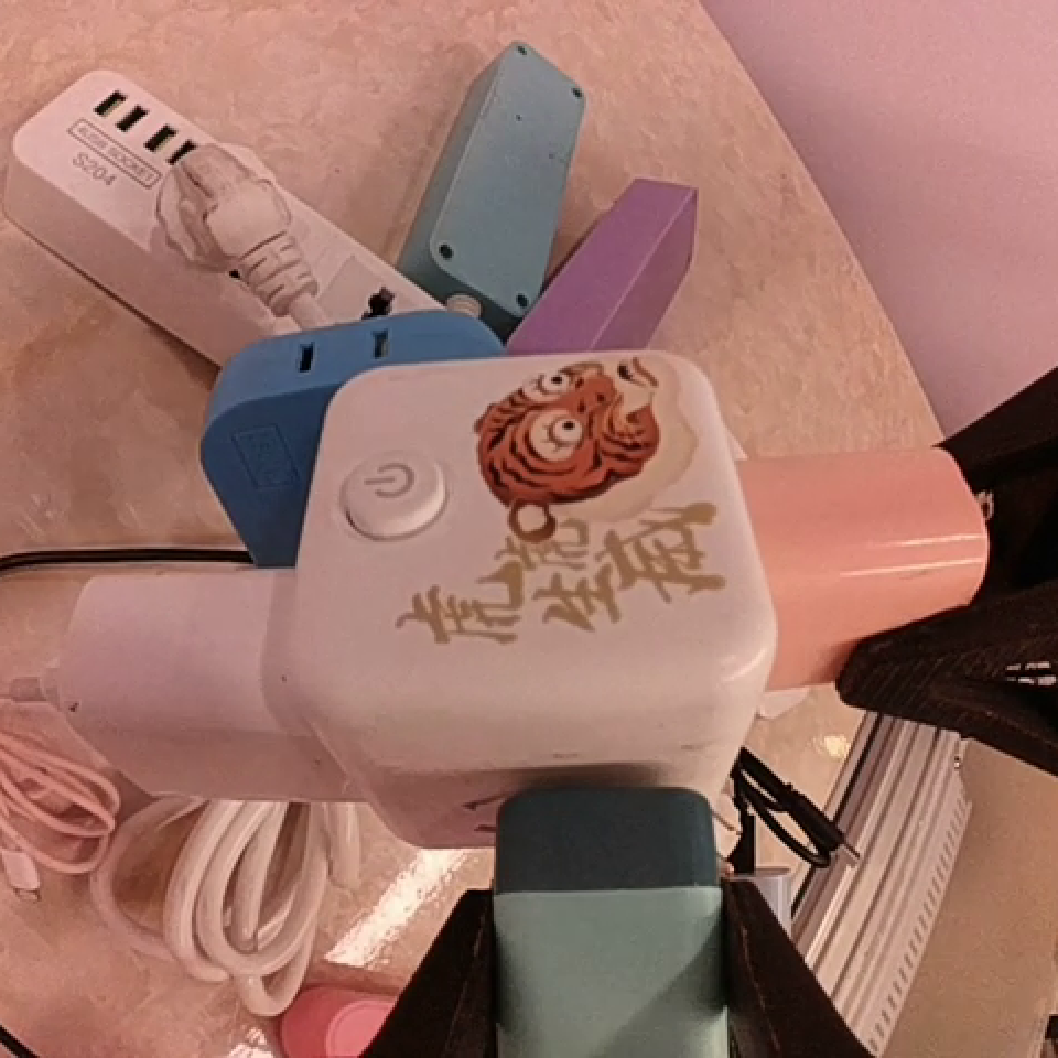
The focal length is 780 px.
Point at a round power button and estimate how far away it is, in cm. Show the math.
Location: (395, 494)
Opposite edges: (344, 511), (442, 478)
Apparent size = sqrt((442 - 344)^2 + (511 - 478)^2) = 103 px
Real size: about 1.2 cm
Depth = focal length * real size / apparent size = 780 * 1.2 / 103 = 9.1 cm
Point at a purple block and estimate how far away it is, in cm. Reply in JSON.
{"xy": [609, 296], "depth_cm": 28.7}
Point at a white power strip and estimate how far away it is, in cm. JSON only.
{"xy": [91, 159], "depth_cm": 17.4}
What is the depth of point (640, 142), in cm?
42.9
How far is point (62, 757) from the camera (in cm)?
16.7
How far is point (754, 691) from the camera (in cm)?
8.1
